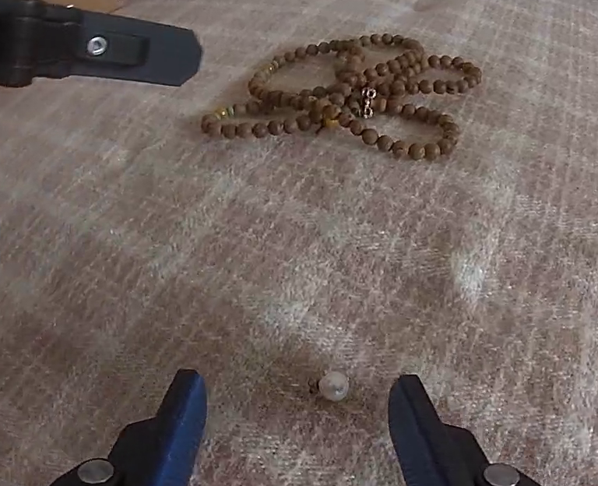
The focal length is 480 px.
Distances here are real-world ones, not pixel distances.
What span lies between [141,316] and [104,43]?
88 mm

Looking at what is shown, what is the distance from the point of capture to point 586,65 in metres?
0.236

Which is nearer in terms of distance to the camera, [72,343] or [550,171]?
[72,343]

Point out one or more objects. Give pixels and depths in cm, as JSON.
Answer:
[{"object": "small white pearl earring", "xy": [332, 385], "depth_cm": 13.1}, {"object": "beads", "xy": [350, 96], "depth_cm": 21.2}]

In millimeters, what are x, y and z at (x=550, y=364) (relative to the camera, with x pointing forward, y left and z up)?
(129, -77, -37)

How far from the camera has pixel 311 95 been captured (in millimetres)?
217

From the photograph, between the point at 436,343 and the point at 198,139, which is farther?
the point at 198,139

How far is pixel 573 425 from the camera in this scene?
0.116 meters

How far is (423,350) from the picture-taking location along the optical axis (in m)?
0.137

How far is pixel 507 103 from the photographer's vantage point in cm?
21.0

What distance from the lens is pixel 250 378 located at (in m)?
0.137

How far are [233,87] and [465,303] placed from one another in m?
0.160

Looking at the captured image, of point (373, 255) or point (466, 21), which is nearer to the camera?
point (373, 255)

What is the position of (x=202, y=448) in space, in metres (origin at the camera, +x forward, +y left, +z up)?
(0.123, 0.027, -0.057)

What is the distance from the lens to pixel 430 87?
0.209m

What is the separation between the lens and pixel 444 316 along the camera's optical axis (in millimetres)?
144

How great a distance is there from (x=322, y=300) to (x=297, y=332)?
14 mm

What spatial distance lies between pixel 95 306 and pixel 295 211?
0.264 ft
